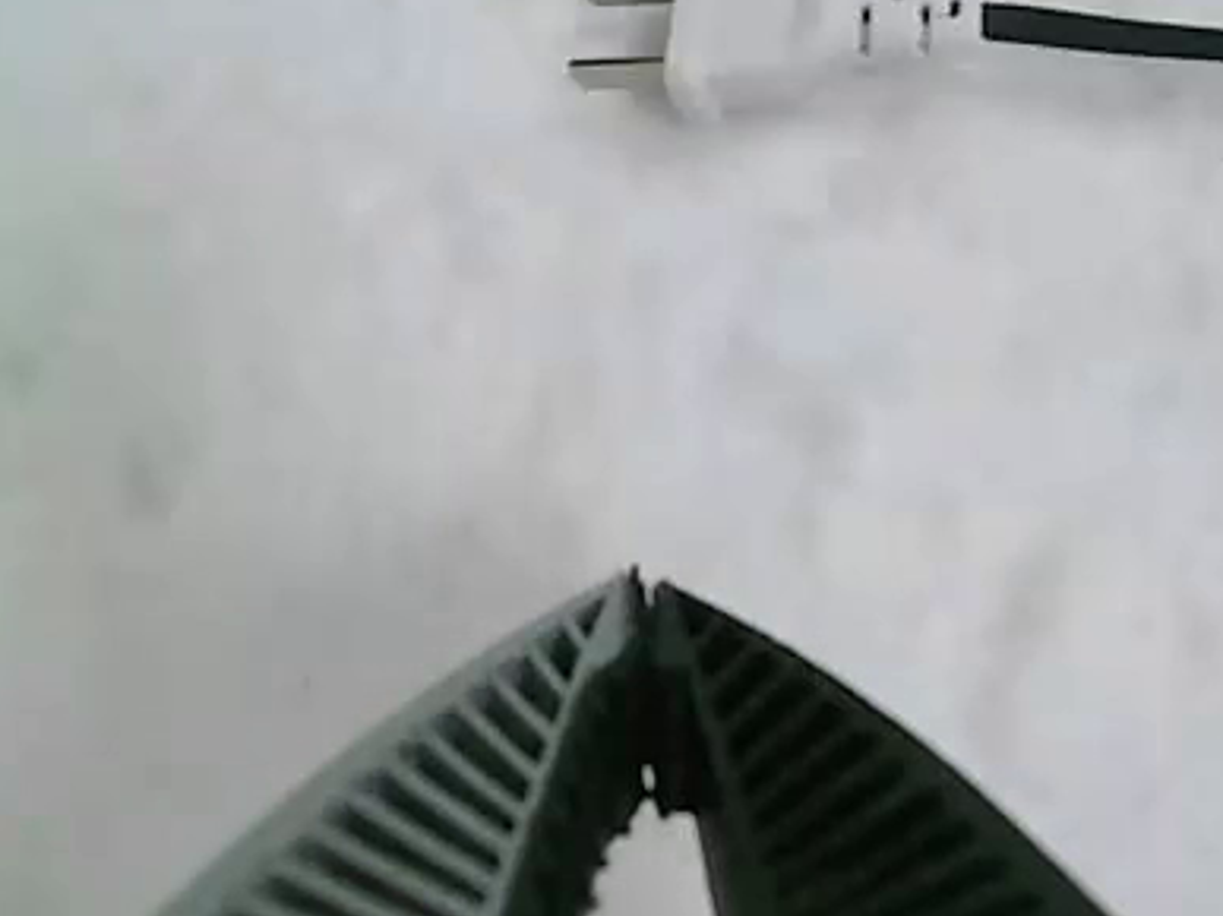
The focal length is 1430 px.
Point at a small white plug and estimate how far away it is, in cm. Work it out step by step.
Location: (722, 30)
Edge pixels: (617, 36), (978, 36)
Span in the image = 978 - 617 = 361 px
Physical span ≈ 4.2 cm
Depth = focal length · physical span / span in the image = 1430 · 4.2 / 361 = 16.6 cm
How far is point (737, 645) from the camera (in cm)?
12.1
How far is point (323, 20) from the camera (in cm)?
17.8
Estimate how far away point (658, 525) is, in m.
0.154
